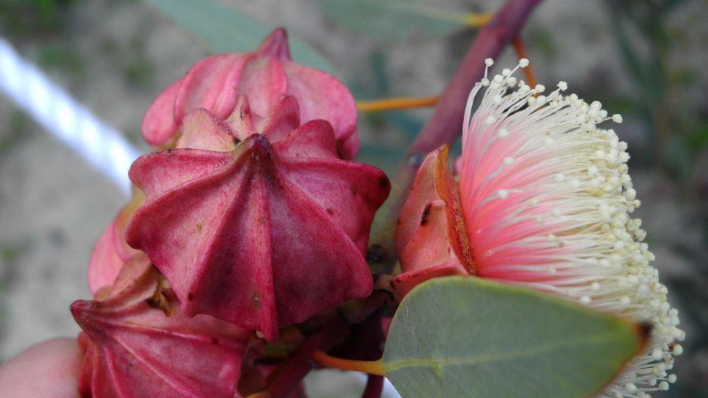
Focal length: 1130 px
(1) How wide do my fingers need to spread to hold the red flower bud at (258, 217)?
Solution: 36 millimeters
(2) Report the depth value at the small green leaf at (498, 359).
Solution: 142 millimeters
